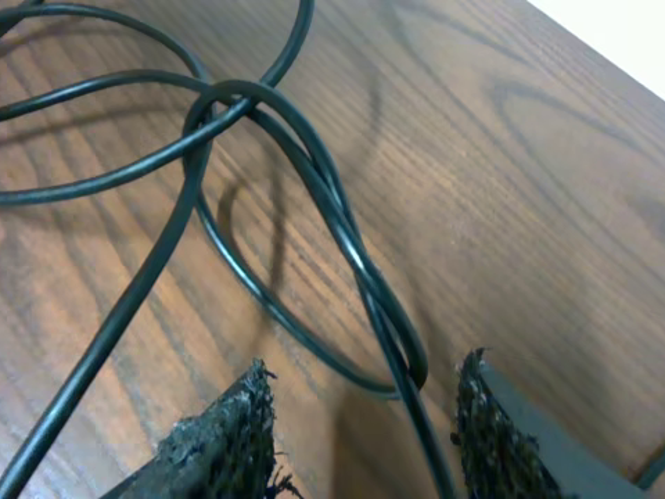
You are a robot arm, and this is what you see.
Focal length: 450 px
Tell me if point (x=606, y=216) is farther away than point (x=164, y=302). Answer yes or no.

yes

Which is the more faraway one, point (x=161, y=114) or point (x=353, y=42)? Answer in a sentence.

Point (x=353, y=42) sits farther back.

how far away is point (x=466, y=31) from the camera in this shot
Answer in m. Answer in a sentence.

The camera is 0.273 metres from point (x=466, y=31).

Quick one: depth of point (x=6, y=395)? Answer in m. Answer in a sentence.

I'd estimate 0.135 metres.

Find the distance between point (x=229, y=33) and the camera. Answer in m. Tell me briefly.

0.232 metres or so.

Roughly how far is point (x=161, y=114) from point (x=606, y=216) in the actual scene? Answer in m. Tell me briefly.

Just about 0.215 metres.

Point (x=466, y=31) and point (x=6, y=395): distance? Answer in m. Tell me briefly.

Close to 0.287 metres.

